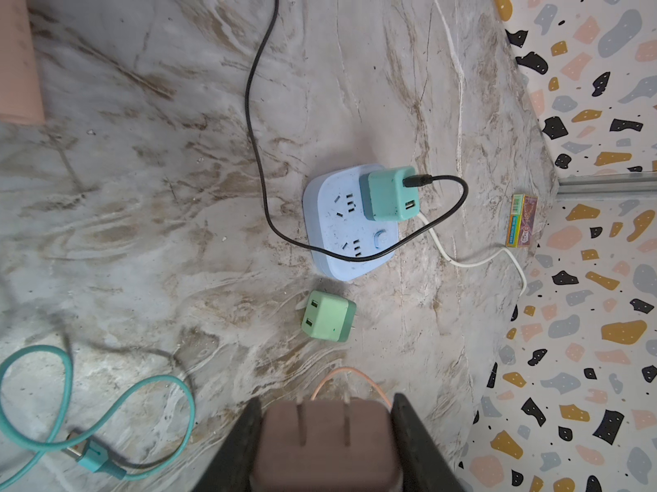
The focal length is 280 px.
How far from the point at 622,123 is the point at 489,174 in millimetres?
275

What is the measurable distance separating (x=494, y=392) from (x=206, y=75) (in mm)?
729

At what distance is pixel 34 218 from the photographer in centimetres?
16.0

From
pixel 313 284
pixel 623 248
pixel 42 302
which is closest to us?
pixel 42 302

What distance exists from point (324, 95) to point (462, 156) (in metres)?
0.239

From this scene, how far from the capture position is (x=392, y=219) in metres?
0.242

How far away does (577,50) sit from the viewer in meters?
0.444

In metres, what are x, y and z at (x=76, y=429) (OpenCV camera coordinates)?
(-0.176, 0.120, 0.182)

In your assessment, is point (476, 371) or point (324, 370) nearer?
point (324, 370)

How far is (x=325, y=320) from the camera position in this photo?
0.869 ft

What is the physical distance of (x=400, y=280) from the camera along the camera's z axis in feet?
1.183

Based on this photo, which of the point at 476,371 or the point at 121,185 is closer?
the point at 121,185

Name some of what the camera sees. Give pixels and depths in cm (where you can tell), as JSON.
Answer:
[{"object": "light-green charger", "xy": [328, 317], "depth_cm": 26.6}, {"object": "black cable", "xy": [250, 130]}, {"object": "pink adapter", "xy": [324, 447], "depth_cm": 7.4}, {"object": "teal charger", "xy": [386, 196], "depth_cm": 23.7}, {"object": "blue power strip", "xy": [341, 239], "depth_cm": 25.7}]

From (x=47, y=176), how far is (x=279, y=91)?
6.68 inches

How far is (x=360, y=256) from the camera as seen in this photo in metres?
0.274

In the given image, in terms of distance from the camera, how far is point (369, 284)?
0.328 m

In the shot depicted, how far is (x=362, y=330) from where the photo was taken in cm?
33.1

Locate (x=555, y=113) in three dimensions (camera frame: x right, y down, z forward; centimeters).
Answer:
(42.5, -23.2, 54.0)
